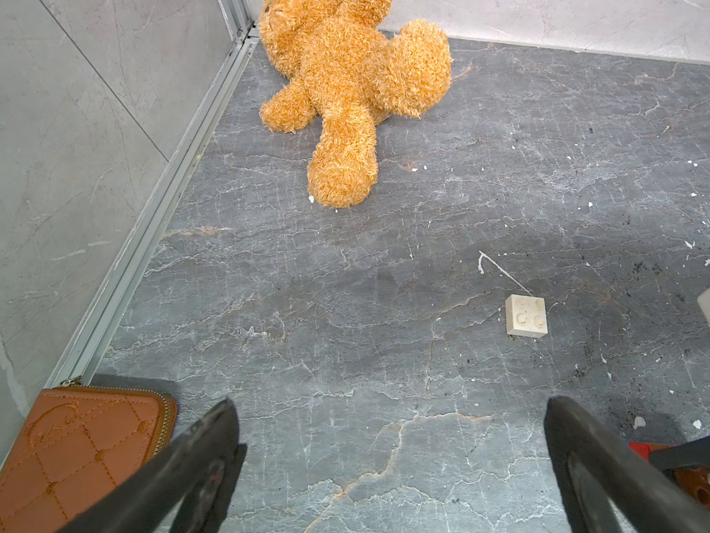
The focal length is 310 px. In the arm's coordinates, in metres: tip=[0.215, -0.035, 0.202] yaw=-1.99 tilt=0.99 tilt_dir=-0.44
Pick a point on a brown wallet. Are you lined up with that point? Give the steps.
Brown wallet: at (79, 452)
Going straight down, the gripper lands at: (389, 432)
Error right in the picture ≈ -0.222 m
Error up in the picture ≈ -0.013 m
Picture right, in the arm's axes = (cos(yaw), sin(yaw)) = (cos(-1.99), sin(-1.99)) = (-0.407, -0.913)
Picture up, in the arm's axes = (-sin(yaw), cos(yaw)) = (0.913, -0.407)
Move = error right × picture right + error up × picture up = -0.222 × (-0.407, -0.913) + (-0.013) × (0.913, -0.407) = (0.078, 0.208) m
Goal = tip + move = (0.215, -0.035) + (0.078, 0.208) = (0.293, 0.173) m
Length of the move = √(0.078² + 0.208²) = 0.222 m
Lined up (within 0.02 m)? 0.222 ≥ 0.02, so no
